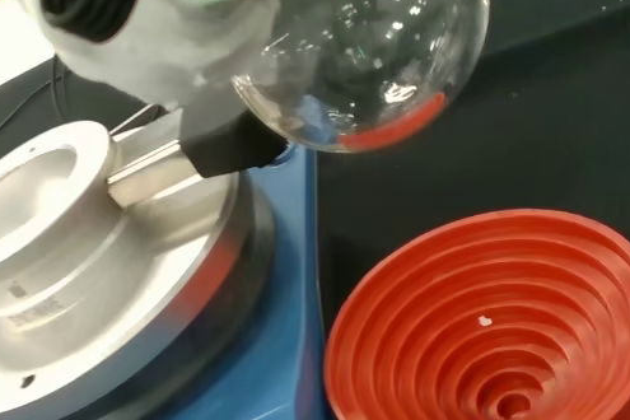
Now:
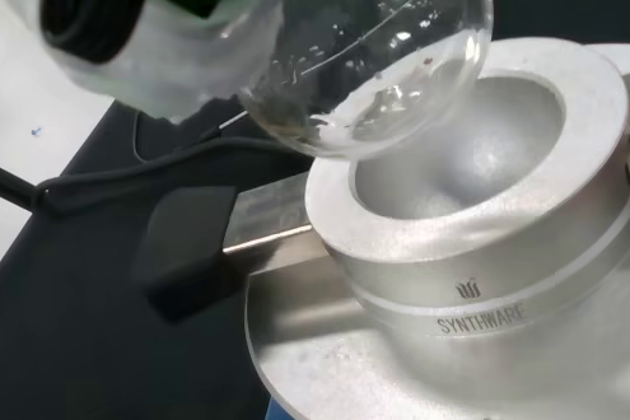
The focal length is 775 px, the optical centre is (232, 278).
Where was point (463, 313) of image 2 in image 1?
[21, 309]
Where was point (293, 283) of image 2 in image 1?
out of view
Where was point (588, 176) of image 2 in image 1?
[73, 205]
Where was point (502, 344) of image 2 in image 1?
[52, 328]
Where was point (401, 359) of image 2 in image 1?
out of view
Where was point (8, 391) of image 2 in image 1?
out of view
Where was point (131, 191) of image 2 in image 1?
out of view
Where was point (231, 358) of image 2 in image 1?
out of view
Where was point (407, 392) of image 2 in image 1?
out of view
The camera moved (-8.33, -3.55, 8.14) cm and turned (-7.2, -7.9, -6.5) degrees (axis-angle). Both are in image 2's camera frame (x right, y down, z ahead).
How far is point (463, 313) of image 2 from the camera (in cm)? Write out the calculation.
Same point in image 1: (21, 309)
Lens distortion: small
With the camera's turn undone = (21, 309) rotated by (7.2, 7.9, 6.5) degrees = (135, 194)
Parallax in x = 135 - 463 = -328 px
Pixels from centre = 135 - 232 = -97 px
Depth = (focal length * move right - pixels from centre * move ahead) / parallax = (775 * (-8.33) - (-97) * 8.14) / (-328) = (-6455.75 - (-789.58)) / (-328) = -5666.17 / (-328) = 17.3 cm
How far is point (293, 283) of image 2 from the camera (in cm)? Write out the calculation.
Same point in image 1: out of view, so can't triangulate
Depth by eye ~ 21.8 cm
